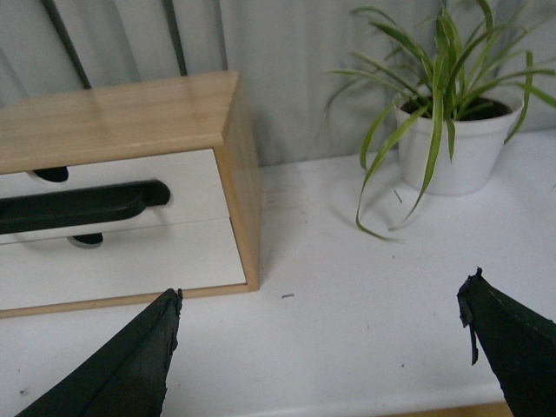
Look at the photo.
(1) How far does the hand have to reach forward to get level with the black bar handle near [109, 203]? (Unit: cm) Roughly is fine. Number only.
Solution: 21
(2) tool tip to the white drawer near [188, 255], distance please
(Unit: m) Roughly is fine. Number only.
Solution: 0.31
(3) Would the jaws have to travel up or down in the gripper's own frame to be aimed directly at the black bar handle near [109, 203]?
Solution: down
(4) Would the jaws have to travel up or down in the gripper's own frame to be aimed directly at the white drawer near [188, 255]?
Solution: down
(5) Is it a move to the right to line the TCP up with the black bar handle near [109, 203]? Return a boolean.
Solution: False
